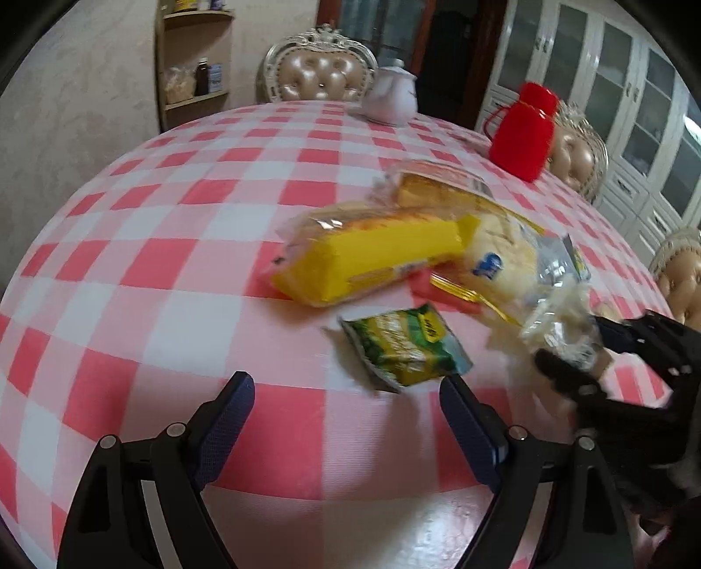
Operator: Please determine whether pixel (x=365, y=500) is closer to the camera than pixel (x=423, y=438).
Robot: Yes
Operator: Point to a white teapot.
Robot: (x=392, y=99)
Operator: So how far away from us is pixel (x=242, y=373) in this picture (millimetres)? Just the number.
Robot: 108
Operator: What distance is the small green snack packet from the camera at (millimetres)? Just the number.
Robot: 129
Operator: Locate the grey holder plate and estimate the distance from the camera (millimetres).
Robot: Can't see any grey holder plate
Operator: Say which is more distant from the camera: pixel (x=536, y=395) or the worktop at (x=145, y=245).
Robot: worktop at (x=145, y=245)
